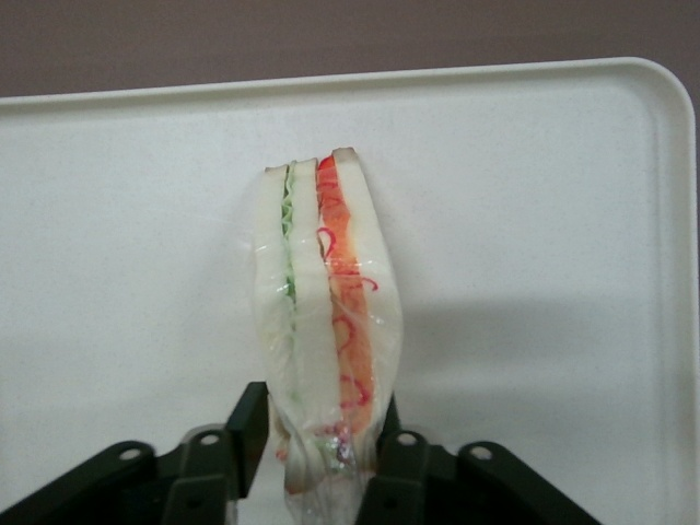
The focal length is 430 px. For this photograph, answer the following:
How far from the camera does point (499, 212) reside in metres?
0.215

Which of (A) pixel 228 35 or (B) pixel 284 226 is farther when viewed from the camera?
(A) pixel 228 35

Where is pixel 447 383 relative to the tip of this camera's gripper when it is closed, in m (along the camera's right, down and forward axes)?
(0.061, 0.007, 0.055)

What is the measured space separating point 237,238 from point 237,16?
11.2 cm

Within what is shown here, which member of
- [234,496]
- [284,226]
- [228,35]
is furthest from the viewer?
[228,35]

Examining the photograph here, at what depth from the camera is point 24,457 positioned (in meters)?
0.220

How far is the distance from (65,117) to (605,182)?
275 mm

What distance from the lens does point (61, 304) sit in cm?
21.7

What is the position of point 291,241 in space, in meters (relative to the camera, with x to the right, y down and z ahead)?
(-0.023, -0.010, 0.161)

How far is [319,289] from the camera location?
14.8 cm

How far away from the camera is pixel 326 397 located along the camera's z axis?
0.447 ft

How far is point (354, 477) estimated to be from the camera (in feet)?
0.427

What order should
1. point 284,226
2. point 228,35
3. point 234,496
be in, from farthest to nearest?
point 228,35 → point 284,226 → point 234,496

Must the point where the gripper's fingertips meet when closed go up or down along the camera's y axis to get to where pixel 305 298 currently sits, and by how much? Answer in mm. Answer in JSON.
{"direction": "up", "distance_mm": 42}

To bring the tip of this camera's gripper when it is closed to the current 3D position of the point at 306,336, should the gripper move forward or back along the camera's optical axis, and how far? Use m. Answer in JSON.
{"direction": "back", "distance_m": 0.021}

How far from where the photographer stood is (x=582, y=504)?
22.0 cm

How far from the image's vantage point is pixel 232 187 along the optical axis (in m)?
0.215

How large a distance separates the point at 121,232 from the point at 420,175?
0.508ft

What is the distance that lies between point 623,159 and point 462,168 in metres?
0.083

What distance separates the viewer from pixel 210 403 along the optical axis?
0.221 metres

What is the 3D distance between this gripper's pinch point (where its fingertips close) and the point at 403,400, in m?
0.068

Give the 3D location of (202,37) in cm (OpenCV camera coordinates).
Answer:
(-7.6, -11.6, 21.3)

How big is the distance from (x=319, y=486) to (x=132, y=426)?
139mm

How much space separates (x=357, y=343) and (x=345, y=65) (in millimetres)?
147

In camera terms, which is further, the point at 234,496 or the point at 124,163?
the point at 124,163

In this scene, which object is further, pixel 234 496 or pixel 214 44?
pixel 214 44

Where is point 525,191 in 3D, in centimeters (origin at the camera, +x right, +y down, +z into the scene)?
(8.7, -3.9, 21.4)
